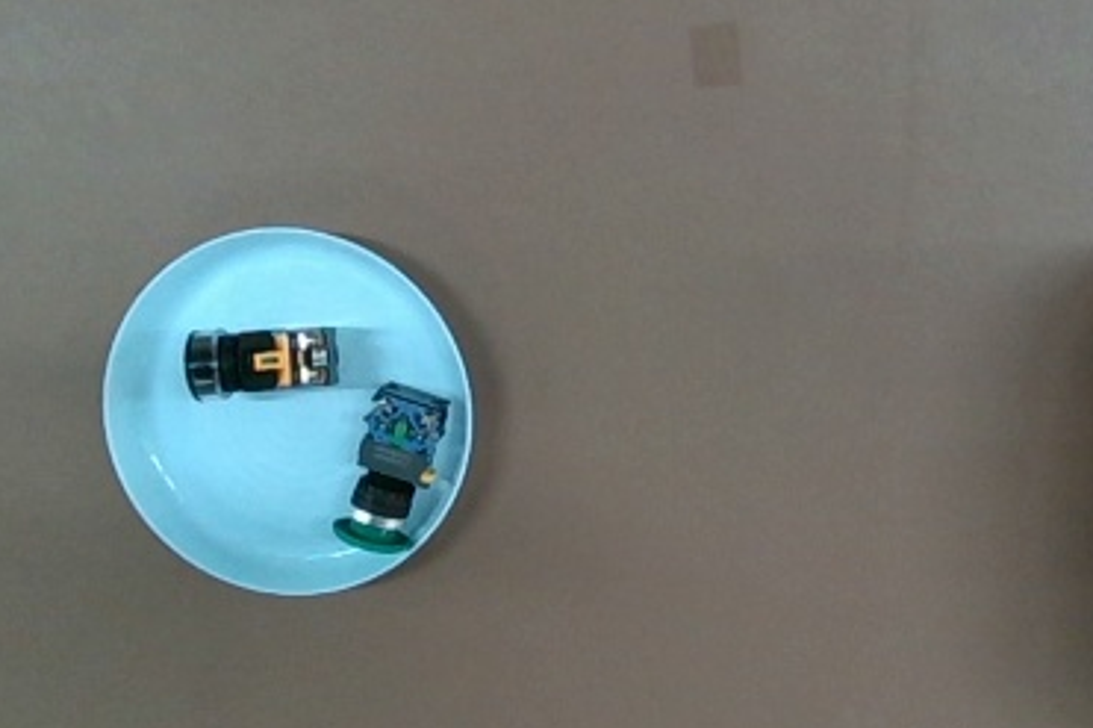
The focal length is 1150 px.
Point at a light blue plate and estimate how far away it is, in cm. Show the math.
Position in the image: (240, 481)
Edge pixels: (104, 411), (469, 411)
Span in pixels = 469 − 104 = 365 px
Real span ≈ 18.2 cm
Depth = focal length × real span / span in pixels = 1150 × 18.2 / 365 = 57.3 cm
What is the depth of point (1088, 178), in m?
0.553
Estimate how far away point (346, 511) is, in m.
0.585
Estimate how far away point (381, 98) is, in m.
0.559
